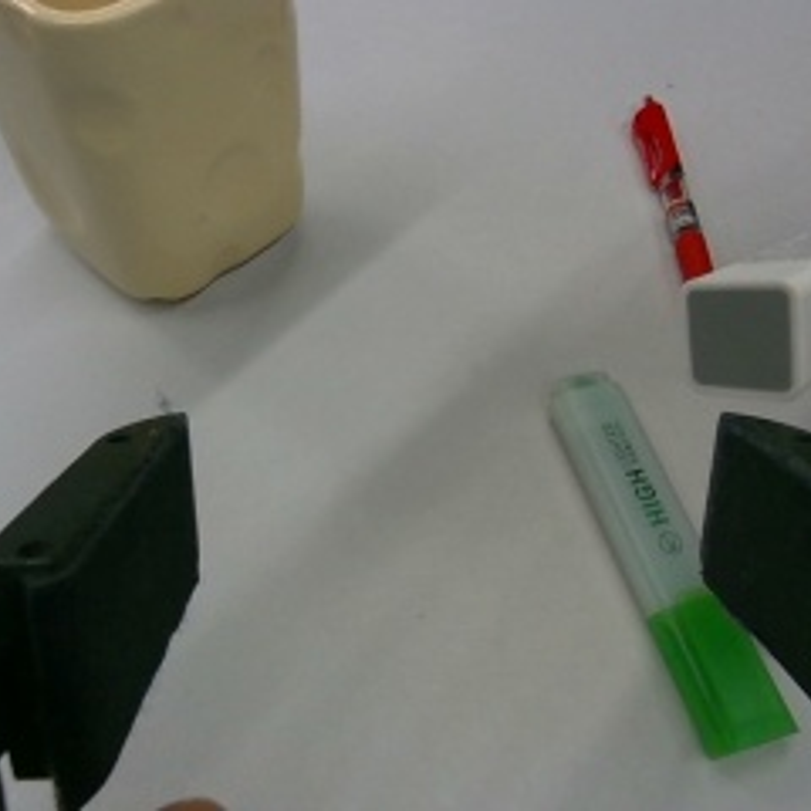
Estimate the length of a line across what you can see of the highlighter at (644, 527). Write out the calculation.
Real size ≈ 11.9 cm
Edges: (569, 376), (753, 745)
Size in pixels = √((753 - 569)² + (745 - 376)²) = 412 px
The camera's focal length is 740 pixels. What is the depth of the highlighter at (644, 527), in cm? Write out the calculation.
Distance = focal length · real size / size in pixels = 740 · 11.9 / 412 = 21.4 cm
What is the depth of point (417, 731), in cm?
19.7
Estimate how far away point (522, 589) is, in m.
0.221
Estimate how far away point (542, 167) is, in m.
0.329
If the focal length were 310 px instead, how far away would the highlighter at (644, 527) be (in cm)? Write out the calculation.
Distance = focal length · real size / size in pixels = 310 · 11.9 / 412 = 9.0 cm
